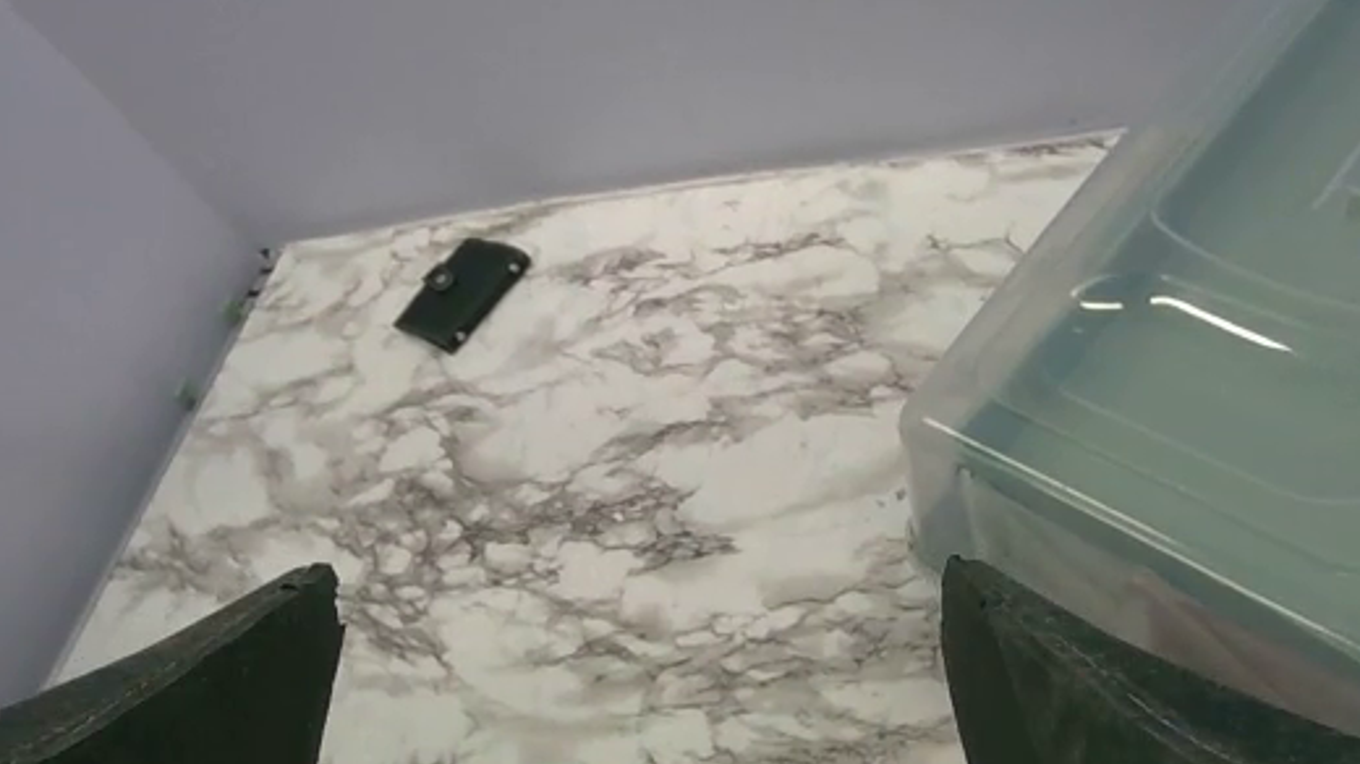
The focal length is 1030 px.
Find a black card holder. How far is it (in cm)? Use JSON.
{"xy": [477, 276], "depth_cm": 85.6}
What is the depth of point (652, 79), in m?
0.772
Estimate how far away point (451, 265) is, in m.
0.877
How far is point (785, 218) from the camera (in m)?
0.774
